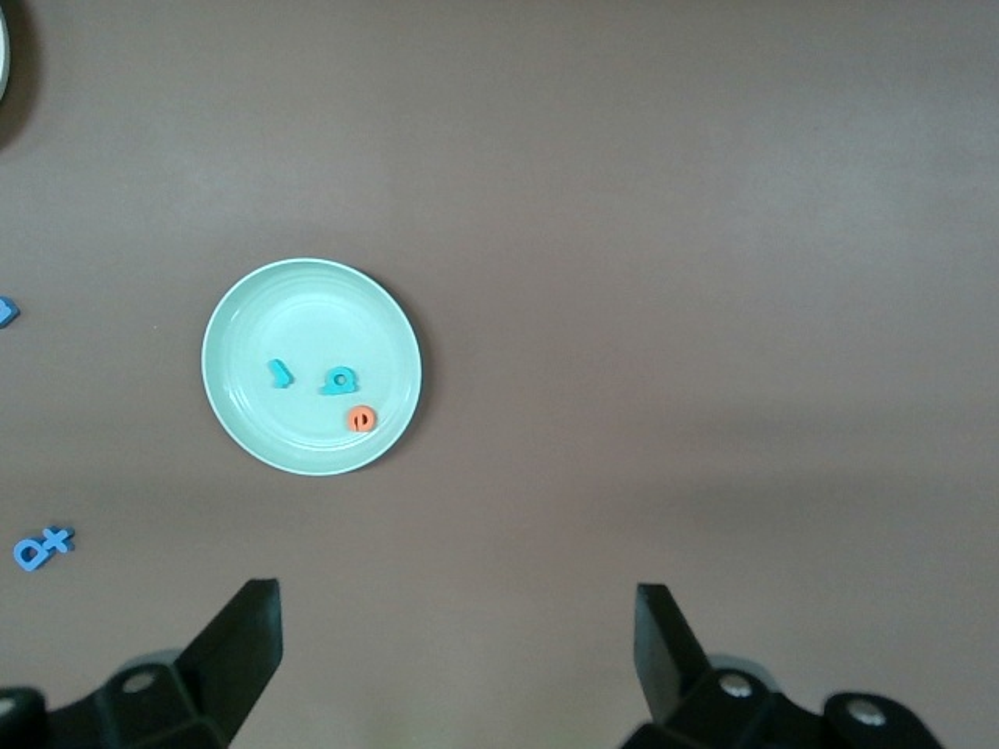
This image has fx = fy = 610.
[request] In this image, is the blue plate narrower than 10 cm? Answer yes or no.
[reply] No
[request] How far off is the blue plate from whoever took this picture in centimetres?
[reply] 55.6 cm
